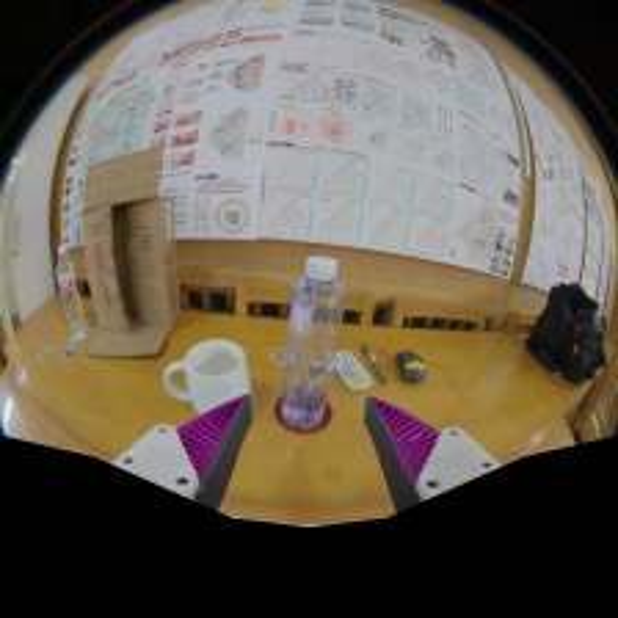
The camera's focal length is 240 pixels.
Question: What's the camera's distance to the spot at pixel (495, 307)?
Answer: 68.0 cm

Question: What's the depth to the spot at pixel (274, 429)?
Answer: 31.3 cm

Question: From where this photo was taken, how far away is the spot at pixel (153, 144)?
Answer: 42.7 cm

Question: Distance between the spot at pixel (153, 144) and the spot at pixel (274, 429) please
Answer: 73.4 cm

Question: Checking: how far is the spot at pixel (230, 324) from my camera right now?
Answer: 56.2 cm

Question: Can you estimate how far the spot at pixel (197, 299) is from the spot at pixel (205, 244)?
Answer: 17.8 cm

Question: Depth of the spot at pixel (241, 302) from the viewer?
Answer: 60.1 cm

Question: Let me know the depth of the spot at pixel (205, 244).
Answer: 58.3 cm

